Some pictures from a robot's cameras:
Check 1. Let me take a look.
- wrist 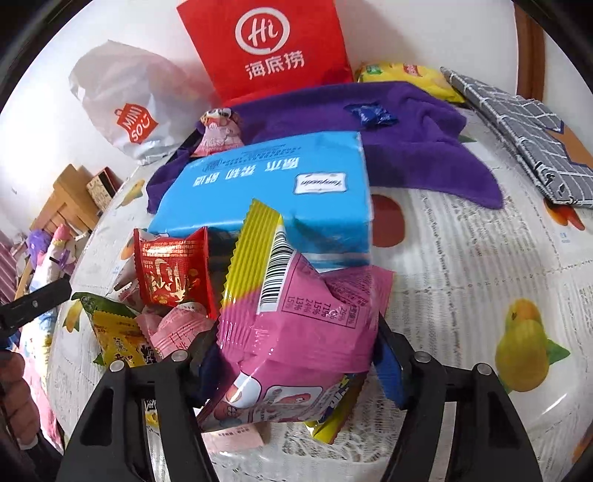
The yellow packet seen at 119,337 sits 10.0 cm from the camera.
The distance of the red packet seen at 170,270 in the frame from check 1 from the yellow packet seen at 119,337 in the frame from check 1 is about 5.9 cm.
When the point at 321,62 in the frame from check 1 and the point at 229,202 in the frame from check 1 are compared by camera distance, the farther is the point at 321,62 in the frame from check 1.
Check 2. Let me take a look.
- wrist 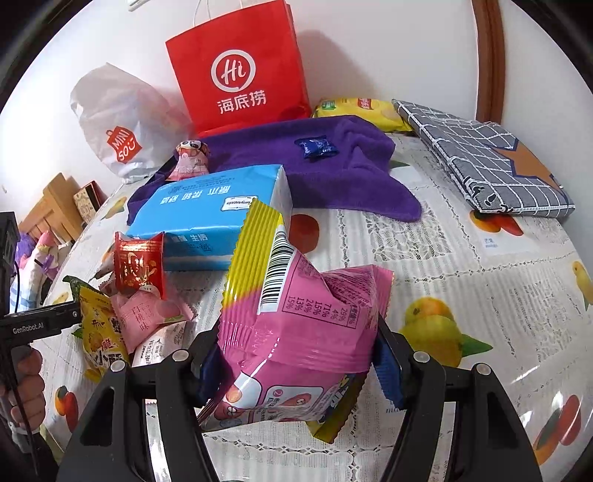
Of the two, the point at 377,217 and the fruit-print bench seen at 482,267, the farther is the point at 377,217.
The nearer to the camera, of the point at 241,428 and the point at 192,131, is the point at 241,428.
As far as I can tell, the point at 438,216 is 20.2 cm from the camera.
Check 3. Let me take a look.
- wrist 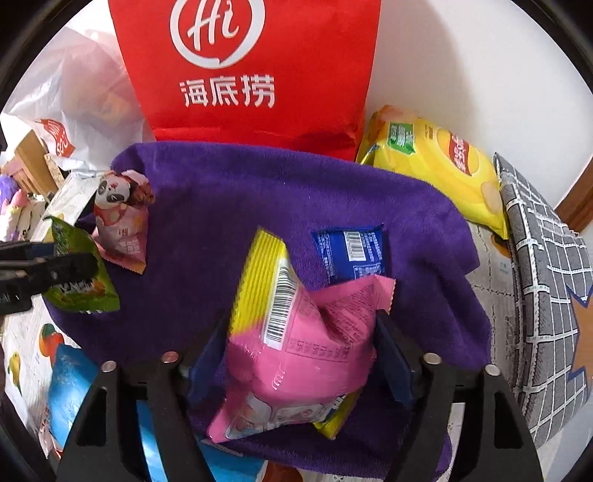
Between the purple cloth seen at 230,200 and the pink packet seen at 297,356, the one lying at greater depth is the purple cloth.
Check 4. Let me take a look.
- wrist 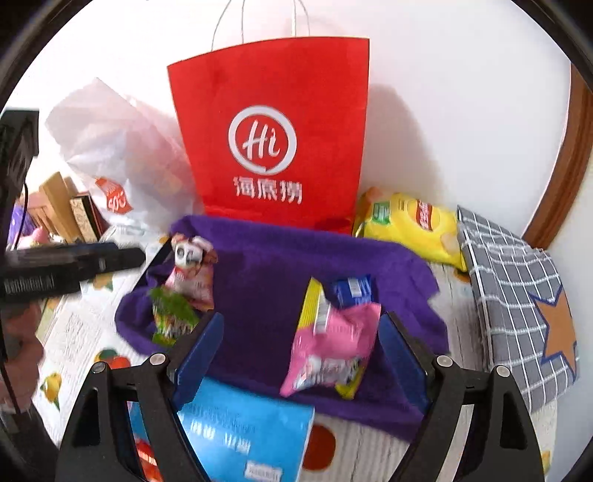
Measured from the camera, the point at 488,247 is 28.6 cm away.
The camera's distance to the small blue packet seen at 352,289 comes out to 25.7 cm.
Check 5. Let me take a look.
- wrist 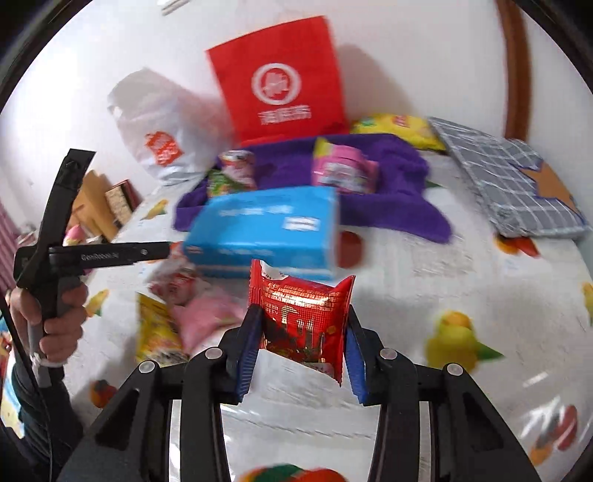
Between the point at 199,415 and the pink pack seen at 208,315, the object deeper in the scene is the pink pack seen at 208,315.
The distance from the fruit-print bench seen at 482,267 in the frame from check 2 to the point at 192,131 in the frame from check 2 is 54.8 cm.
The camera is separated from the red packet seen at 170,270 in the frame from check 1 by 11.5 cm.
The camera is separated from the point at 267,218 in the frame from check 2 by 9.4 cm.
